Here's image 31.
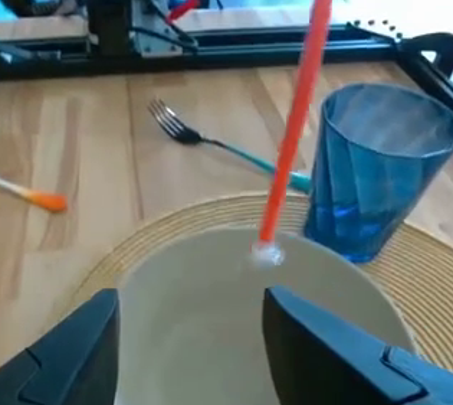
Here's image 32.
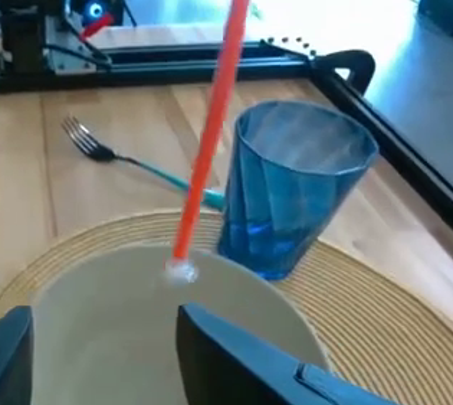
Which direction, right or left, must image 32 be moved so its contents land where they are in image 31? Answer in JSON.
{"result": "right"}
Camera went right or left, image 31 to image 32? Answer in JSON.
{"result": "right"}
